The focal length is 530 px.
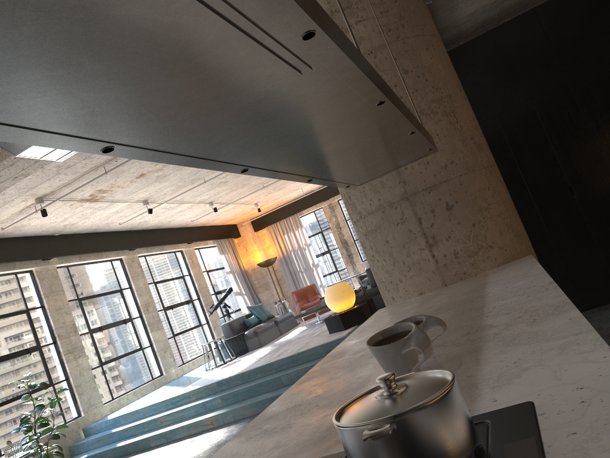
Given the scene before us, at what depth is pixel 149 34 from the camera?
2.45ft

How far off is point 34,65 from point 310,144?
43.2 inches

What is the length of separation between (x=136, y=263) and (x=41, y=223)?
3.06m

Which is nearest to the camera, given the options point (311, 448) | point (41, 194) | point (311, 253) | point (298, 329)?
point (311, 448)

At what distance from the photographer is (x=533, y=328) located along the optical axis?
1418 millimetres

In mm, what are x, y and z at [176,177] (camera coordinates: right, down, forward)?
(-2103, -840, 8613)

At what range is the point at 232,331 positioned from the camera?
10.6 metres

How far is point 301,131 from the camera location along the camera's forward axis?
1.55 m

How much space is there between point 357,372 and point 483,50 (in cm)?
474

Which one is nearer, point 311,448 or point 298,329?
point 311,448

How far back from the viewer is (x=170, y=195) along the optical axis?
31.4 feet

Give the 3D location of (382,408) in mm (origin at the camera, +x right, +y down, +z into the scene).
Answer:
(116, 267, 789)

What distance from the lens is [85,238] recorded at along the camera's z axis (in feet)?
32.1

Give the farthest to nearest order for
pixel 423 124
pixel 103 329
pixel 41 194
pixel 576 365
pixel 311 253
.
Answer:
pixel 311 253 > pixel 103 329 > pixel 41 194 > pixel 423 124 > pixel 576 365

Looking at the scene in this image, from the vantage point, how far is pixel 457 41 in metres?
5.89

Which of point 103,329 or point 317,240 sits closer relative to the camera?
point 103,329

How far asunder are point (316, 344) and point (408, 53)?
4.68m

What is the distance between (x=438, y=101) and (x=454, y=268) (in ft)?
3.47

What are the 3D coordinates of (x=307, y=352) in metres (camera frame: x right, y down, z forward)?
(0.04, 1.65, 7.04)

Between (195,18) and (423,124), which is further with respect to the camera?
(423,124)

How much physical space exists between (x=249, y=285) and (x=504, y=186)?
38.8ft

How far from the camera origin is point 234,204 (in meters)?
12.5

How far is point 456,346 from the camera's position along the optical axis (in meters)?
1.56
